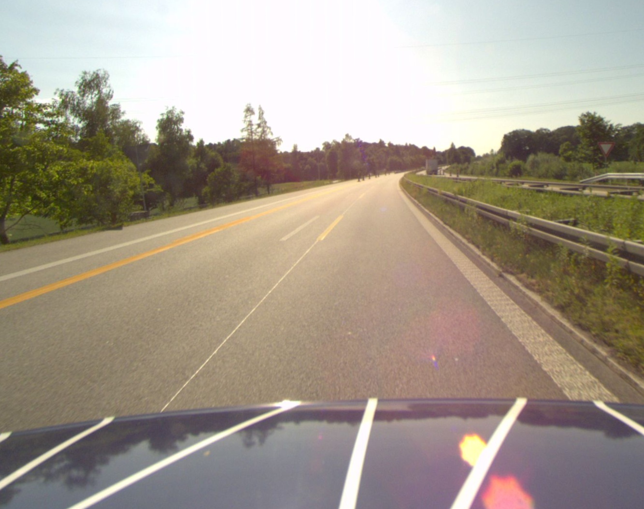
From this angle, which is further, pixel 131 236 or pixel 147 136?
pixel 147 136

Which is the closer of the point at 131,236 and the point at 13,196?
the point at 131,236

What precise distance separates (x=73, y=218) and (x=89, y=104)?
35.4m

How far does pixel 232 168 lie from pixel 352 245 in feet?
98.5

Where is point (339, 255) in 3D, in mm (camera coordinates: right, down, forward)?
(414, -13, 9136)

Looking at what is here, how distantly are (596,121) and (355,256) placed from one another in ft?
127

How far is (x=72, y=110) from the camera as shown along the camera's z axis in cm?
4521

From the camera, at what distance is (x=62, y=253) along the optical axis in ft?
36.7

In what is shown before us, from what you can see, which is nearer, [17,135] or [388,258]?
[388,258]

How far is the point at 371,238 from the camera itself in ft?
36.8

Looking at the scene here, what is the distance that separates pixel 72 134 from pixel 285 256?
1311 cm

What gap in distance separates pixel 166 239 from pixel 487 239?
339 inches

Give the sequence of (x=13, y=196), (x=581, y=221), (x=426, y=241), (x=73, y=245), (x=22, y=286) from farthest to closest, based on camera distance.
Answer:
(x=13, y=196), (x=73, y=245), (x=426, y=241), (x=22, y=286), (x=581, y=221)

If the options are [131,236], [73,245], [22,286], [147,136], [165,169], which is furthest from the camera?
[165,169]

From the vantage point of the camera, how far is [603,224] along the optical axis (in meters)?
5.78

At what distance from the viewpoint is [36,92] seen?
51.7 feet

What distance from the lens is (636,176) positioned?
78.3ft

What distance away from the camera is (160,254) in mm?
10229

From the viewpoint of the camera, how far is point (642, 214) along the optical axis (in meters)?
5.57

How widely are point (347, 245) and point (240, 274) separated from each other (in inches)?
124

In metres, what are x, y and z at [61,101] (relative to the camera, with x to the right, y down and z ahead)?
(-26.34, -15.78, 46.36)

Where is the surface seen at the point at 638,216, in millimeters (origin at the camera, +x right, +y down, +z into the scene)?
(3839, -431, 4910)

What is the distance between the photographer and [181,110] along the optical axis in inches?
2521
